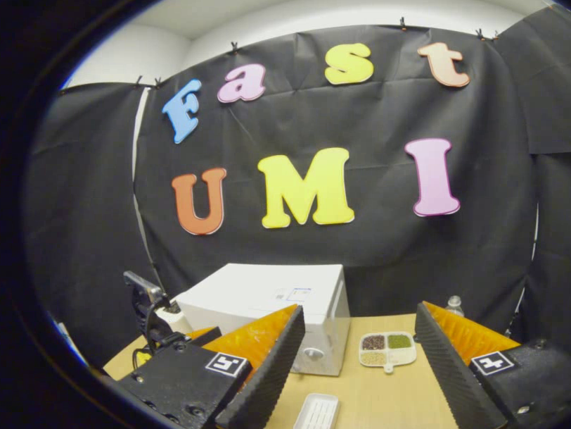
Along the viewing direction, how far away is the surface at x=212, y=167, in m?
Roughly 0.940 m from the viewpoint.
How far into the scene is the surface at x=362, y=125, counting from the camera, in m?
Maybe 0.710 m.
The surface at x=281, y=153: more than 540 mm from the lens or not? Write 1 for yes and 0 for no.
1
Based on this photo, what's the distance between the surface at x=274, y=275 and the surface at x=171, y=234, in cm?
My estimate is 73.5 cm.
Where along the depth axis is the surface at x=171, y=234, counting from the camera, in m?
About 1.090 m.
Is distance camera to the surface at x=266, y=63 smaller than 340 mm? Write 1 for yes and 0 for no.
0
